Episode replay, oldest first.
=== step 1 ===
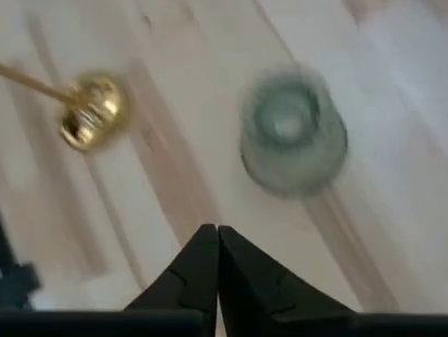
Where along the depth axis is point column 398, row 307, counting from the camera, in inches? 8.6 inches
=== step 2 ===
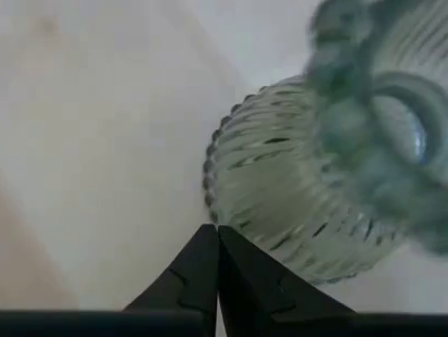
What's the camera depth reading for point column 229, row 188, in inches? 4.7 inches
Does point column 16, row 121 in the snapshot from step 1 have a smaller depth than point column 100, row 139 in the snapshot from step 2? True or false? false
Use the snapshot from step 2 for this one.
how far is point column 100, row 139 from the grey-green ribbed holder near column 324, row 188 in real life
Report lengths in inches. 3.1 inches
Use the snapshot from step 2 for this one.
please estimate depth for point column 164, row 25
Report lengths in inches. 5.2 inches
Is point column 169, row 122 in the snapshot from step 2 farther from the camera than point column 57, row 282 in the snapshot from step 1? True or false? false
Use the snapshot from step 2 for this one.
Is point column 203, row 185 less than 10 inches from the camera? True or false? true
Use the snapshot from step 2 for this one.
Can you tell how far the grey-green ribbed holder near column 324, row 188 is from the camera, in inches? 4.7 inches
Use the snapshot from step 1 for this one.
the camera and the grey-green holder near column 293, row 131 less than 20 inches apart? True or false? true
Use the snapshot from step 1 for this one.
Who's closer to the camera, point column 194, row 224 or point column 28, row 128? point column 194, row 224
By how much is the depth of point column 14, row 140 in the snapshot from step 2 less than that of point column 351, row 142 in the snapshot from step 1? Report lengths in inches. 4.3 inches
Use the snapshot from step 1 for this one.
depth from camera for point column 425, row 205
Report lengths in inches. 8.7 inches
